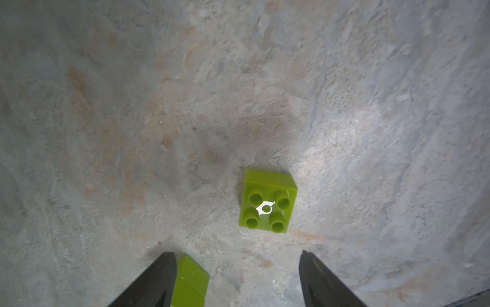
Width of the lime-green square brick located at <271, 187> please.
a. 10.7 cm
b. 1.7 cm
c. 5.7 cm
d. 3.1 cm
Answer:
d
